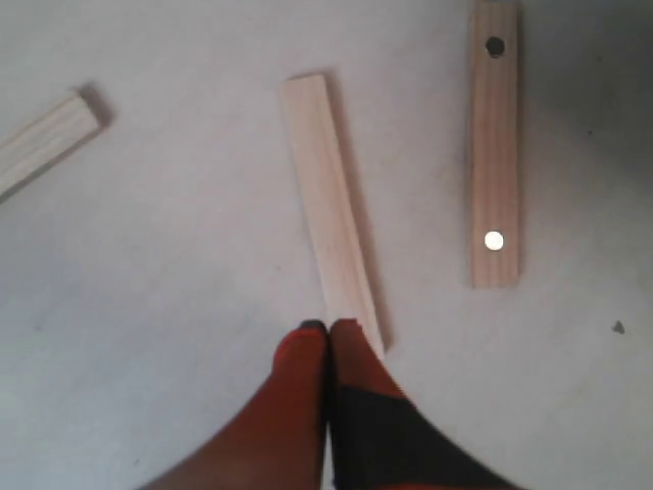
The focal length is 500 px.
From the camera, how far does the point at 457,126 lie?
203 millimetres

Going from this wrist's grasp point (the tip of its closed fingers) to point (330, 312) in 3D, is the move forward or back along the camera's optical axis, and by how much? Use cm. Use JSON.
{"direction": "forward", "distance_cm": 7.7}

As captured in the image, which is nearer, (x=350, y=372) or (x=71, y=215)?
(x=350, y=372)

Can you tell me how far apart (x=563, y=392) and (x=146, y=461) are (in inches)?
6.44

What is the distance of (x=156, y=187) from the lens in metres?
0.194

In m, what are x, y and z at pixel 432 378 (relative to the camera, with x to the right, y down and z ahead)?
(0.042, 0.062, 0.199)

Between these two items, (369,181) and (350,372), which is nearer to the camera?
(350,372)

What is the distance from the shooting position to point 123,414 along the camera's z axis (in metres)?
0.191

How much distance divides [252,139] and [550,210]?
0.123 m

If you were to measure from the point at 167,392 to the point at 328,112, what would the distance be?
12.5cm

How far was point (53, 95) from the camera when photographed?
194 millimetres

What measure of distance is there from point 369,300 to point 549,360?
2.97 inches

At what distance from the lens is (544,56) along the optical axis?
0.206m

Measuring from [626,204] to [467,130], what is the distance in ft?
0.236

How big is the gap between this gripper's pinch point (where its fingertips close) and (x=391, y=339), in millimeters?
84

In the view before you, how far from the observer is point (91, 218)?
0.636ft

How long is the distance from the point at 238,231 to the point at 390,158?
0.220 ft

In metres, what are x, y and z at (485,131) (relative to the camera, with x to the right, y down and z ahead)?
(0.062, -0.035, 0.195)

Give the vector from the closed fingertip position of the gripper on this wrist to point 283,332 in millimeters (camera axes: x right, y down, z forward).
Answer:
(-18, 11, 76)

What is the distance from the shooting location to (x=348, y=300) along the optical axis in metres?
0.198

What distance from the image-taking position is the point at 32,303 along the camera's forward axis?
19.1cm

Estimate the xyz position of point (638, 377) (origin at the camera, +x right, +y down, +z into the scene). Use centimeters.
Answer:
(12.6, 6.2, 20.4)

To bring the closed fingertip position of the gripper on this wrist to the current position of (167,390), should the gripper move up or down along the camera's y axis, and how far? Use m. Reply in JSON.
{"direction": "down", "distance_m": 0.032}

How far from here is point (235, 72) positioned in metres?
0.201
